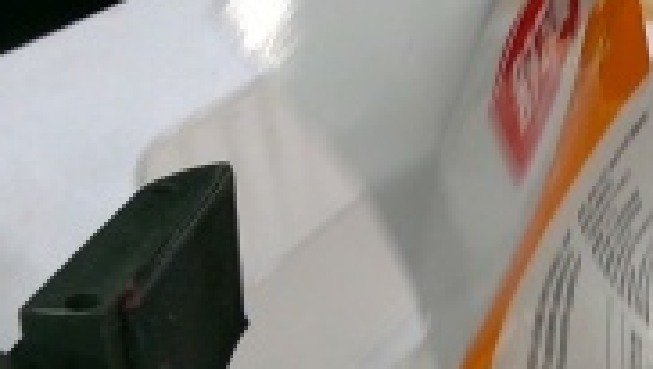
The z-distance from the camera to pixel 313,334 is 22.9cm.
The distance from pixel 8,87 to pixel 123,98 is 6.8cm.
Between pixel 123,98 and pixel 8,19, the lens is nearest to pixel 123,98.
Taking depth into account, pixel 313,334 and pixel 37,134 are 22.9cm apart.
The Euclidean distance from pixel 278,184 to pixel 8,19 measures 101.0cm.
